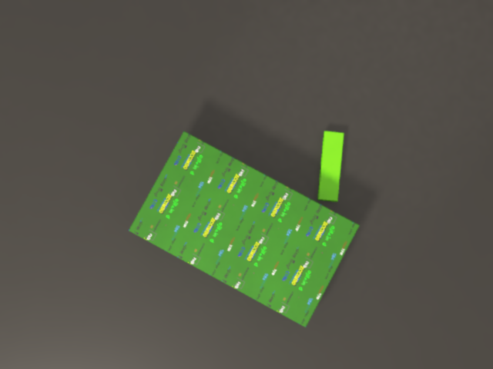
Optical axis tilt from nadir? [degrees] 5 deg.
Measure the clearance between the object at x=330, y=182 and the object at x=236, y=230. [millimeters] 7 mm.
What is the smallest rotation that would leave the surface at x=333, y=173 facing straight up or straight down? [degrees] 0 deg.
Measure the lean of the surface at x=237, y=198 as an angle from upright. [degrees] 90 deg.
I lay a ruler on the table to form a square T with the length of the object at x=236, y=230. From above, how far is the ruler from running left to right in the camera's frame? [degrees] 57 deg.
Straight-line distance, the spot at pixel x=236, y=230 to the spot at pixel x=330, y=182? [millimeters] 129 mm.
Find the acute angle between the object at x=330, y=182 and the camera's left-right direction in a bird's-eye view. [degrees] 84 deg.
